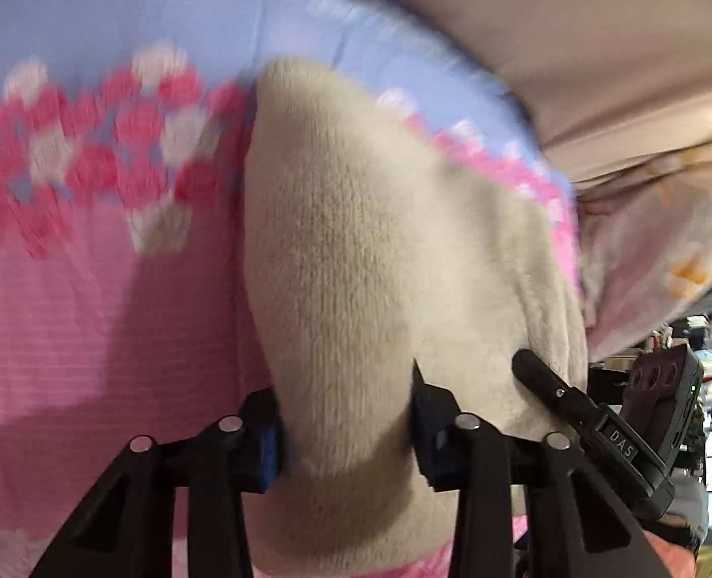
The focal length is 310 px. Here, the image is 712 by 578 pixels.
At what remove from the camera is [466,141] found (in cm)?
28.1

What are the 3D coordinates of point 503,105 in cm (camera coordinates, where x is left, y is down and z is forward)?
(-19.9, -24.3, 33.2)

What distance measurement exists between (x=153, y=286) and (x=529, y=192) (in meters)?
0.428

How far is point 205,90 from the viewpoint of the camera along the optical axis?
0.486ft

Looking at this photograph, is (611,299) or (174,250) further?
(611,299)

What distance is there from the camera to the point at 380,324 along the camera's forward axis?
3.67 inches

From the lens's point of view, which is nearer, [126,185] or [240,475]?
[240,475]

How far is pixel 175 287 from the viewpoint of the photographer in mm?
133

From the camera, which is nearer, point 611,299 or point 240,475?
point 240,475

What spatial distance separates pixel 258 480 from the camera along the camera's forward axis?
2.56 inches

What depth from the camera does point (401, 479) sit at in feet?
0.289

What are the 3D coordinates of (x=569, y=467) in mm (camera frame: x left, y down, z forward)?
(-54, 45, 55)

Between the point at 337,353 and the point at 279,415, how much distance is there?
27mm

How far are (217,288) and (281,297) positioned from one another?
0.068 metres

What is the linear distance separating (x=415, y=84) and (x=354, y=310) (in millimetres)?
260

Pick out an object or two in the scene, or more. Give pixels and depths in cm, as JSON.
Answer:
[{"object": "cream knitted garment", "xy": [365, 257], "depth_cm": 9.8}]

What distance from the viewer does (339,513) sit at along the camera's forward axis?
7.9 cm

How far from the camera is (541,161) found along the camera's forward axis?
15.42 inches
